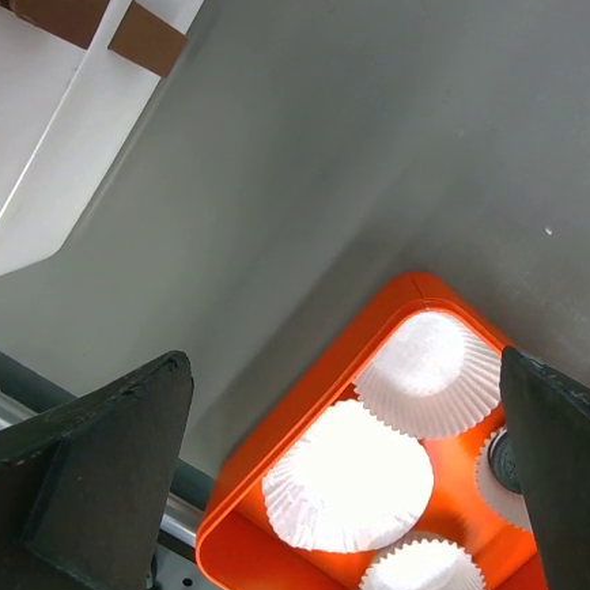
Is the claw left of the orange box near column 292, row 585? no
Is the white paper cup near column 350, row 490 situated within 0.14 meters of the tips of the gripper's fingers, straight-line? no
